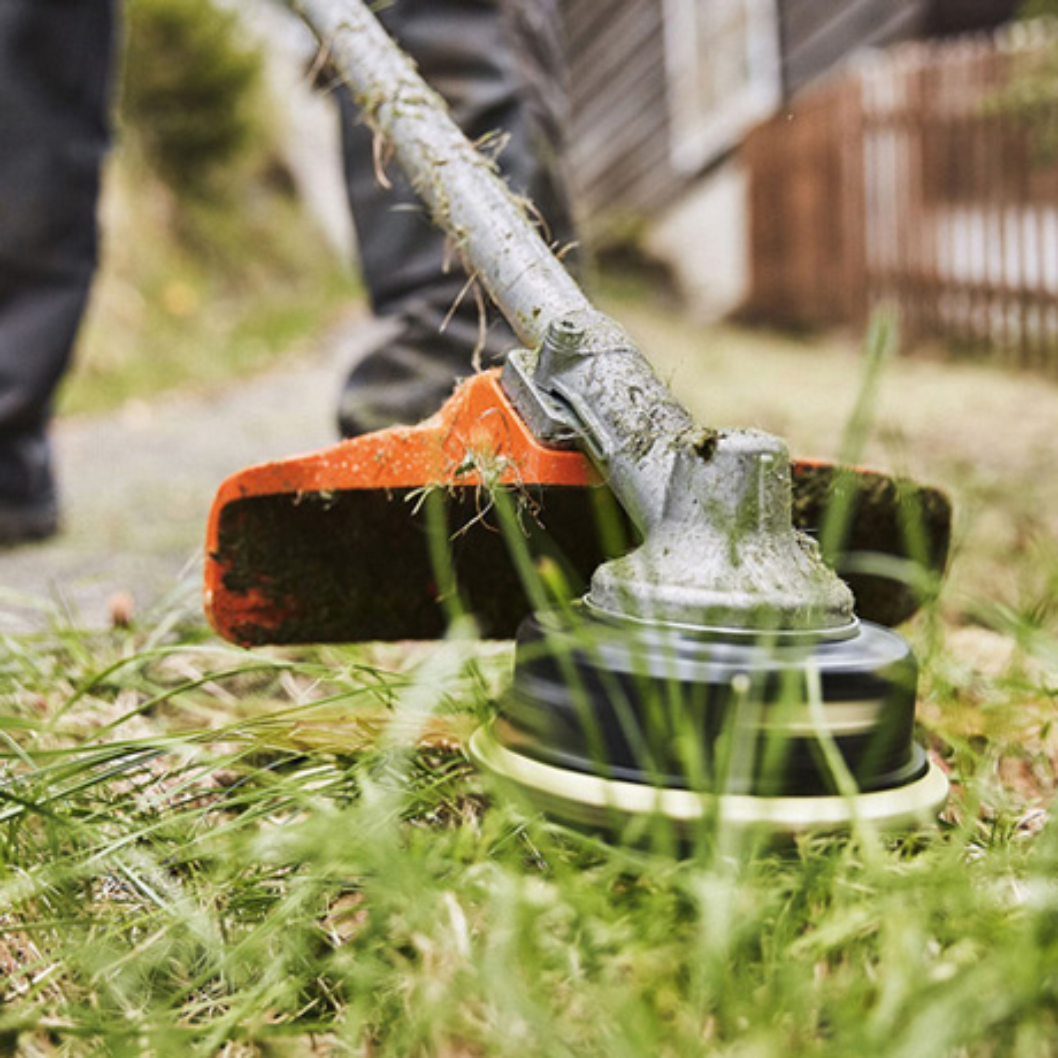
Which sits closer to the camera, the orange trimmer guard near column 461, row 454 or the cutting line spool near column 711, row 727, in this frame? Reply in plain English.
The orange trimmer guard near column 461, row 454 and the cutting line spool near column 711, row 727 differ in depth, and the closer of them is the cutting line spool.
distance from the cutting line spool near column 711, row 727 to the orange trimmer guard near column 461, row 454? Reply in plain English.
The Euclidean distance from the cutting line spool near column 711, row 727 to the orange trimmer guard near column 461, row 454 measures 0.13 metres.
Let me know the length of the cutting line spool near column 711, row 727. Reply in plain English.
The estimate for the length of the cutting line spool near column 711, row 727 is 0.11 metres.
